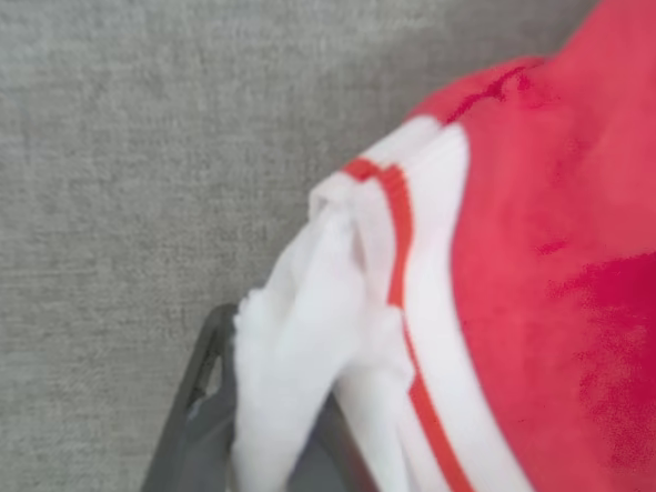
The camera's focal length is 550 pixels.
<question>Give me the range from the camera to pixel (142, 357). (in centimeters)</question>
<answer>9.7 cm</answer>
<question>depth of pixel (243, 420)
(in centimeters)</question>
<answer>7.2 cm</answer>
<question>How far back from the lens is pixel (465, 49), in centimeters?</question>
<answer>9.8 cm</answer>
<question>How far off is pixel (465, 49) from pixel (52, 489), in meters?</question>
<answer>0.110 m</answer>
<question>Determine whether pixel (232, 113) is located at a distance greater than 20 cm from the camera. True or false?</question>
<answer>false</answer>
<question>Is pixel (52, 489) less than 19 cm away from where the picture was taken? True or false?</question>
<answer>true</answer>
